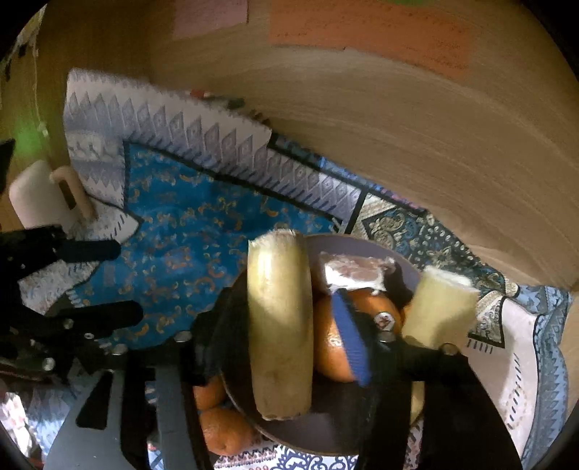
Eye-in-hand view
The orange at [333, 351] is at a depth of 11 centimetres.
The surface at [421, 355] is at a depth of 7 centimetres.
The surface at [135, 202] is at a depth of 23 centimetres.
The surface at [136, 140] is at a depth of 17 centimetres.
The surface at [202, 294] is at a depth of 19 centimetres.
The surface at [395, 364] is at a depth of 6 centimetres.
